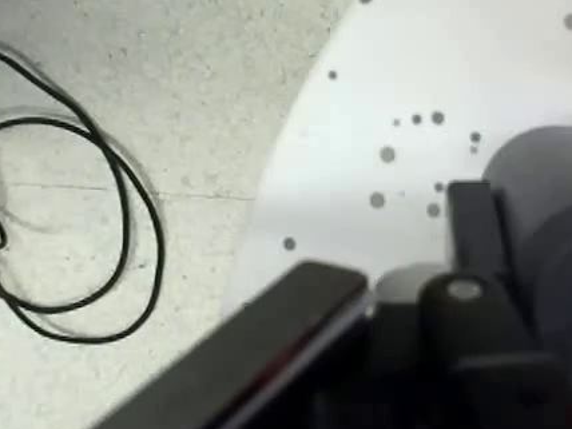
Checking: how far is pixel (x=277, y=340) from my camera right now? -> ~12 cm
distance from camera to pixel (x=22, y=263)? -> ~94 cm
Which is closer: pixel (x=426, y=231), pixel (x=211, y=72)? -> pixel (x=426, y=231)
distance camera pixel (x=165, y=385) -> ~11 cm
